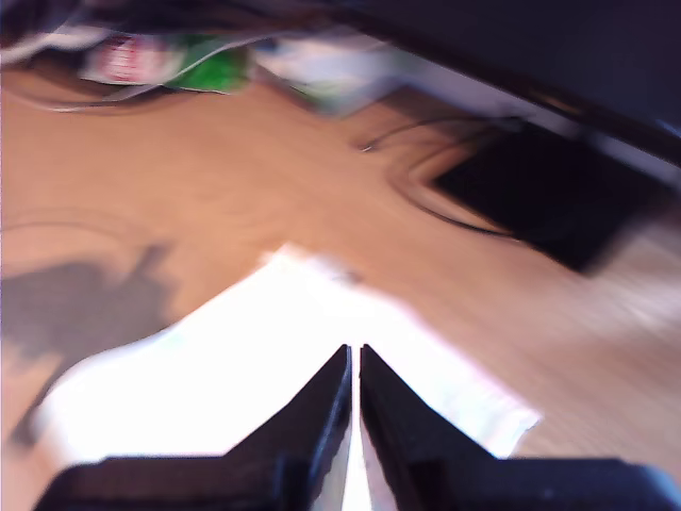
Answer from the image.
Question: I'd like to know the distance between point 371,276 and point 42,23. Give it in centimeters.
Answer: 59.6 cm

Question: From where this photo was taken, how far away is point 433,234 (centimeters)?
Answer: 45.1 cm

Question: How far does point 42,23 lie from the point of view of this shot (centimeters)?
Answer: 65.0 cm

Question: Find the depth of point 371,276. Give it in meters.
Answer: 0.414 m

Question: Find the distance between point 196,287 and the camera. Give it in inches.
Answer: 15.8 in

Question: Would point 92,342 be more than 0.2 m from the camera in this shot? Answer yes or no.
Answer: yes

